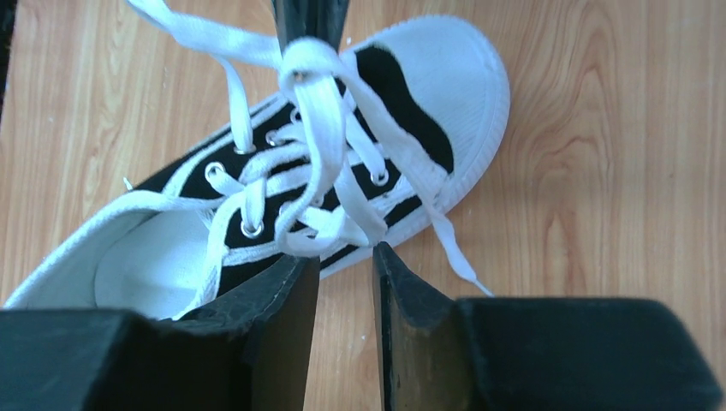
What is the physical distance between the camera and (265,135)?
6.14 inches

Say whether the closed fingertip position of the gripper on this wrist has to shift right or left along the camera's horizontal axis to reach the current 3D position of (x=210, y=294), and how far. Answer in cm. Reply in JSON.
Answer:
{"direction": "left", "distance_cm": 5.0}

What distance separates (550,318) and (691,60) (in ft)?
0.795

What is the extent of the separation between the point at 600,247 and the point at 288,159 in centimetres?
16.7

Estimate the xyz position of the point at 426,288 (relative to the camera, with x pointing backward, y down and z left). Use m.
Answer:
(-0.093, 0.022, -0.017)

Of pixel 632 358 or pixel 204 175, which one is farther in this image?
pixel 204 175

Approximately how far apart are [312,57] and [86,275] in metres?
0.167

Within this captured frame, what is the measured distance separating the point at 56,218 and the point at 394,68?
0.236m

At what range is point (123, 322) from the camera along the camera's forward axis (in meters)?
0.036

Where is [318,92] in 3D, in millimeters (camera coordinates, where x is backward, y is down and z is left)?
(-82, -25, 9)

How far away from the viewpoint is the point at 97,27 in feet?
0.804

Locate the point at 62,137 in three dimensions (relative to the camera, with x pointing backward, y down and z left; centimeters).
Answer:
(-24.2, -4.4, 19.8)

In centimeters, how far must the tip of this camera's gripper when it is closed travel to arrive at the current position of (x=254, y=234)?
3.6

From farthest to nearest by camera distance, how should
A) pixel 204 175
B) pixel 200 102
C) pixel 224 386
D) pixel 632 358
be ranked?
1. pixel 200 102
2. pixel 204 175
3. pixel 224 386
4. pixel 632 358

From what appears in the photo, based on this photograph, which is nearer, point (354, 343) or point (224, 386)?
point (224, 386)

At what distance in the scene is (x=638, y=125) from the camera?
0.195 metres

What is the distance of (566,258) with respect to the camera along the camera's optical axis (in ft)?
0.637

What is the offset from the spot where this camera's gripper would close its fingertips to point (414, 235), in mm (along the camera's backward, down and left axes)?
(-39, -2, -34)

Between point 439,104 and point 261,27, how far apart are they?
131mm

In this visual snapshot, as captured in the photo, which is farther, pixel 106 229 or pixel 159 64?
pixel 159 64

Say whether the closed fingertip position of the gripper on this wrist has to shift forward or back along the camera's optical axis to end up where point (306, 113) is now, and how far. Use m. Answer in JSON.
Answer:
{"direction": "back", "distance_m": 0.066}

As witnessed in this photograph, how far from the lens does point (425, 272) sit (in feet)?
0.667

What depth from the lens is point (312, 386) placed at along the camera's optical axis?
0.207 metres

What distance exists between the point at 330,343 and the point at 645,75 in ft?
0.742

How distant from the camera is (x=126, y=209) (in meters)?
0.143

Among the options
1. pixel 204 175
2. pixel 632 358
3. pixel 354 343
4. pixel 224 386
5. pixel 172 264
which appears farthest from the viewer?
pixel 354 343

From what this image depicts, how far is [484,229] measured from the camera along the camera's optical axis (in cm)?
20.1
